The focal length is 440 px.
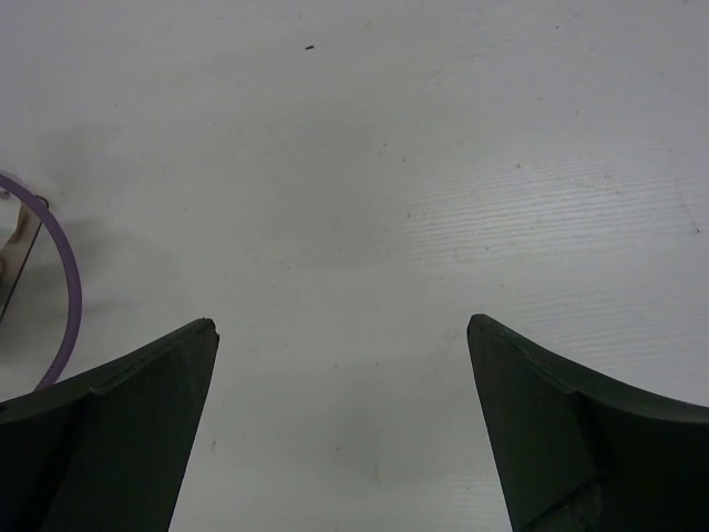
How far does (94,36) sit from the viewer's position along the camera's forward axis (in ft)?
1.38

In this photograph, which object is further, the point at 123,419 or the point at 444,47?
the point at 444,47

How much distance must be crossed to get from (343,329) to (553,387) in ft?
0.87

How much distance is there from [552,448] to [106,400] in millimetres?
88

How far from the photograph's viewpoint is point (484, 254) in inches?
12.75

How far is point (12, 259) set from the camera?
16.80 inches

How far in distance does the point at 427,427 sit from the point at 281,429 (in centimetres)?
11.6

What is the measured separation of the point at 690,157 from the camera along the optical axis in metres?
0.30

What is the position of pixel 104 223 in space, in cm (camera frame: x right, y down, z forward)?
(-23.4, -4.3, 40.4)

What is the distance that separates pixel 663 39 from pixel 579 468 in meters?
0.35

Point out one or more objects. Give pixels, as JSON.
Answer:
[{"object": "purple cable", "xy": [69, 277]}]

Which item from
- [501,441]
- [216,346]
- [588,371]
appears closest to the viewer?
[588,371]

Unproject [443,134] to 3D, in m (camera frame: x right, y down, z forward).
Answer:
(0.067, -0.104, 0.337)

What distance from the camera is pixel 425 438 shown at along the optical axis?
325 mm

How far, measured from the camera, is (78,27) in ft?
1.40

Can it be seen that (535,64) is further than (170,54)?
No

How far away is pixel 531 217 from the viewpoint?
0.32m

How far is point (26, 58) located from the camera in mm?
438
